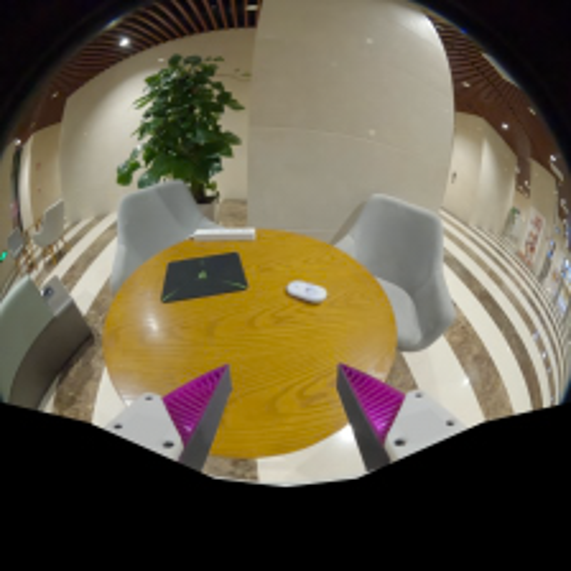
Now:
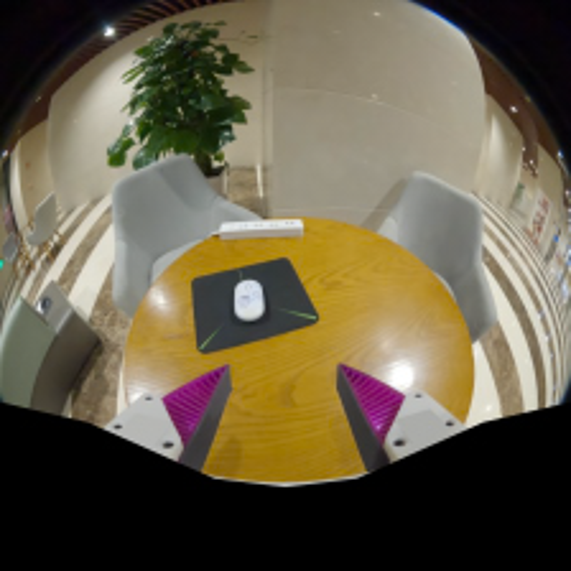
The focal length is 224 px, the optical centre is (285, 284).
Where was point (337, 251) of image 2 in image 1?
[278, 250]
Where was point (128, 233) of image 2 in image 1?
[129, 239]
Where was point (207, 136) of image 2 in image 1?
[201, 166]
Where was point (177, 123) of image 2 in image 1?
[177, 153]
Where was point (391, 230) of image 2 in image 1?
[348, 246]
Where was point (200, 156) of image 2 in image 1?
[195, 185]
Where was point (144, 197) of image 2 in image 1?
[144, 212]
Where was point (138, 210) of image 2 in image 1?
[139, 222]
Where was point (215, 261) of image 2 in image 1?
[187, 253]
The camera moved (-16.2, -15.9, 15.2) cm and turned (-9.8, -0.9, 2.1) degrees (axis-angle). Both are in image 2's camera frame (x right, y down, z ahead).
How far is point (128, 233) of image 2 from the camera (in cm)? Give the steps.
In image 1: (129, 239)
Lens distortion: too large to triangulate
Depth by eye ≈ 86.3 cm
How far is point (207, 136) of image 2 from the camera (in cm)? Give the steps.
In image 1: (201, 166)
Lens distortion: too large to triangulate
Depth by eye ≈ 108.2 cm
